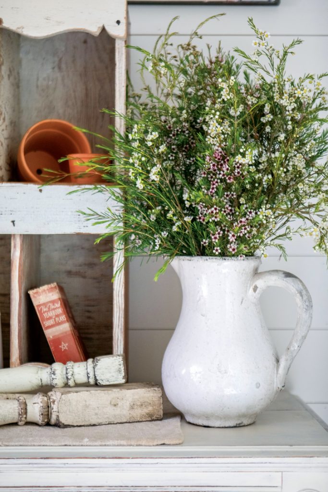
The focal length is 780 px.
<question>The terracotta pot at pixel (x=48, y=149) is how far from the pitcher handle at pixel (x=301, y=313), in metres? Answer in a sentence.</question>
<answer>Measured point to point, the pitcher handle at pixel (x=301, y=313) and the terracotta pot at pixel (x=48, y=149) are 0.66 meters apart.</answer>
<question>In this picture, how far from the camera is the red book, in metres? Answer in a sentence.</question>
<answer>The camera is separated from the red book by 1.52 meters.</answer>
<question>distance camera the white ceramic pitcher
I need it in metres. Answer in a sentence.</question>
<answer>In camera coordinates, the white ceramic pitcher has a depth of 1.30 meters.</answer>
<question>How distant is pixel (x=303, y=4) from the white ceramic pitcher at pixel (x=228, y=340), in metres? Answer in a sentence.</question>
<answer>In the real scene, the white ceramic pitcher at pixel (x=228, y=340) and pixel (x=303, y=4) are separated by 0.82 meters, point to point.</answer>
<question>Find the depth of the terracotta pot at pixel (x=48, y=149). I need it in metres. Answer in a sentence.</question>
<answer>Relative to the camera, the terracotta pot at pixel (x=48, y=149) sits at a depth of 1.65 meters.</answer>
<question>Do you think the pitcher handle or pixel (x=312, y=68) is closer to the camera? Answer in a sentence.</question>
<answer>Of the pitcher handle and pixel (x=312, y=68), nearest the camera position is the pitcher handle.</answer>
